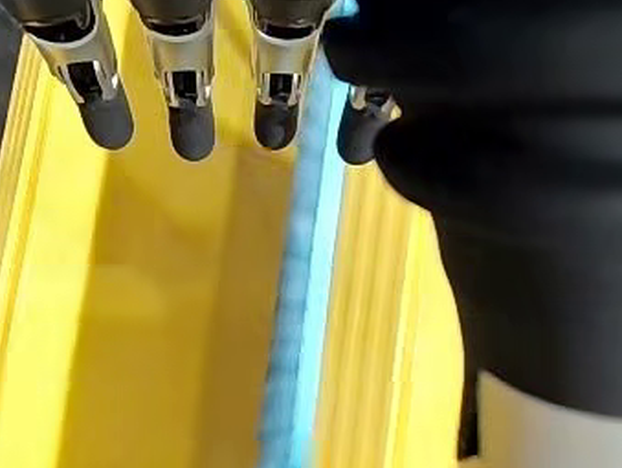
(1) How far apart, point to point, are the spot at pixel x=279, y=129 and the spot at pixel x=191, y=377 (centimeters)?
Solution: Roughly 58.0 cm.
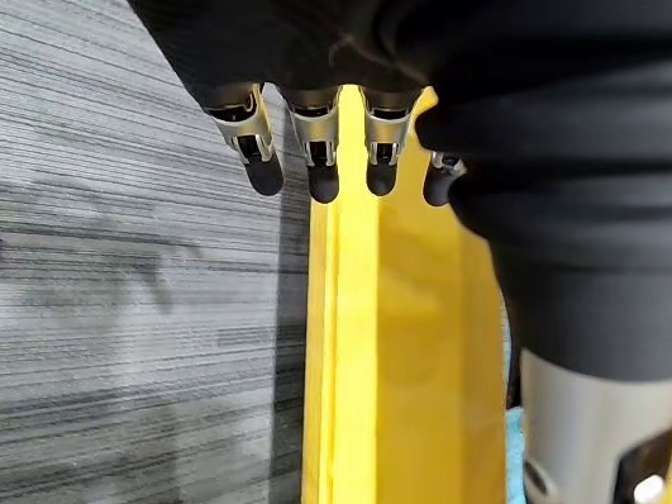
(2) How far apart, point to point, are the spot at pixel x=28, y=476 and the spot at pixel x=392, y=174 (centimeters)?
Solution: Roughly 55.2 cm.
